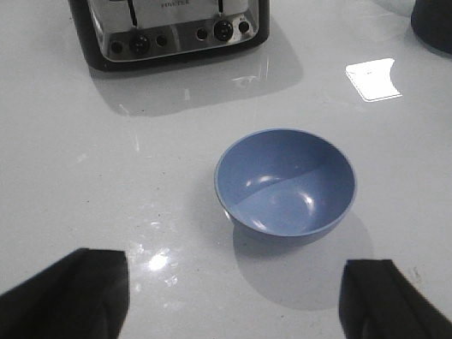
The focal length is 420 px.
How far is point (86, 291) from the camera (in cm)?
9.3
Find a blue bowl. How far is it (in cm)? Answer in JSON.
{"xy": [286, 184], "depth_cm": 45.6}
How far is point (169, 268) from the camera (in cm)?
39.9
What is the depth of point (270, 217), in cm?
43.1
